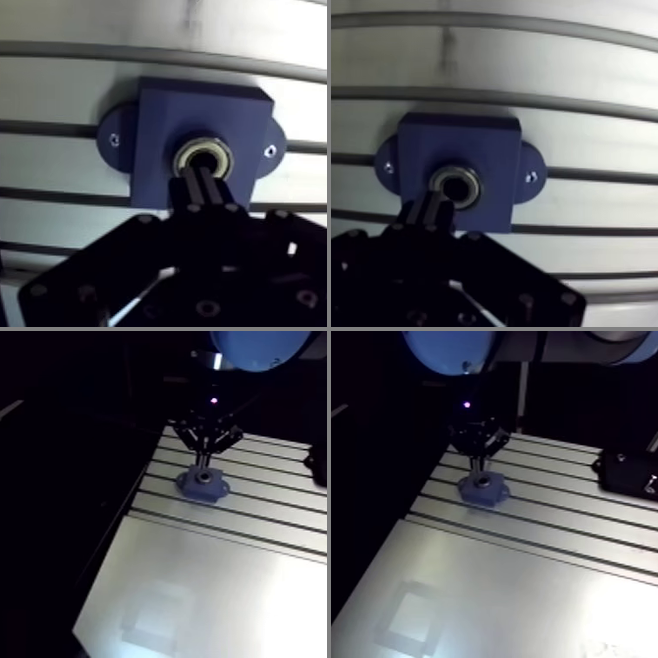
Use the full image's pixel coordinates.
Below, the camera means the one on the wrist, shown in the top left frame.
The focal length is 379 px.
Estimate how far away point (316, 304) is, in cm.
7.8
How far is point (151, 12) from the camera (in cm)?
20.0
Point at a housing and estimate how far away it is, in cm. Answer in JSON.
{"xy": [205, 110], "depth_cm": 20.1}
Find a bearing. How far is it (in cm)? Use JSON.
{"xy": [205, 146], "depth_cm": 20.1}
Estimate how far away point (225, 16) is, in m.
0.200
